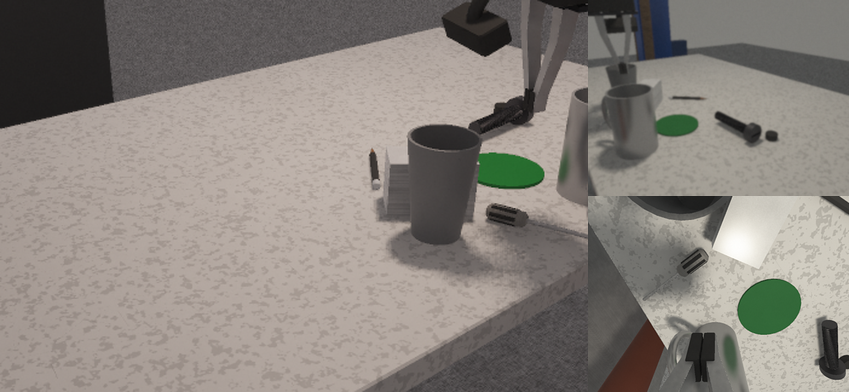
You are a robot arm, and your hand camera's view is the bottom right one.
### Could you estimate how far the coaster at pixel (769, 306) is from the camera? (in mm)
About 220 mm

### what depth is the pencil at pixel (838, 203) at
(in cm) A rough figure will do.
About 16 cm

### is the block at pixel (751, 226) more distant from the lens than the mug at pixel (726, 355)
No

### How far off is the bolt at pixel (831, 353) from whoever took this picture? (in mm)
About 236 mm

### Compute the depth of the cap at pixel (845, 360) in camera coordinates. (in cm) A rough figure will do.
About 27 cm

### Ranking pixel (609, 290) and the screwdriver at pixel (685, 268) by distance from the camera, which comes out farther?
Pixel (609, 290)

